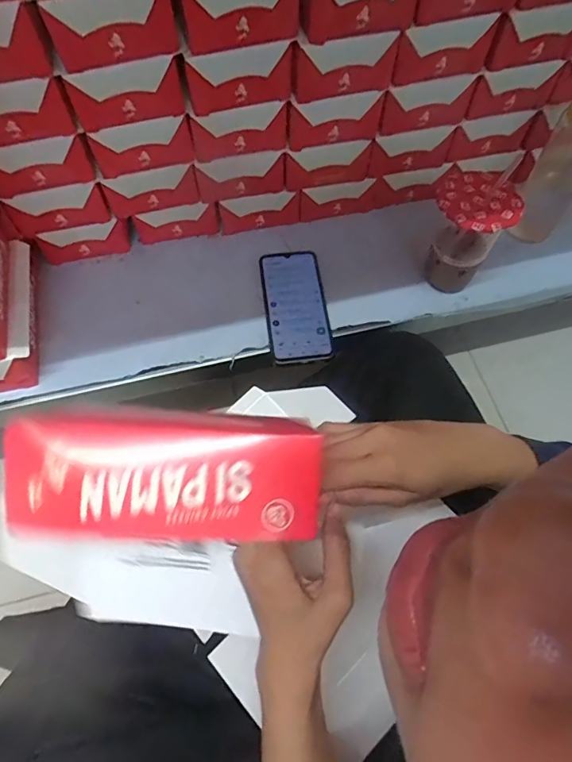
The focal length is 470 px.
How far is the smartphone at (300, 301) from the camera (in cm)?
60.9
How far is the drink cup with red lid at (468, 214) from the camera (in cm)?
58.3
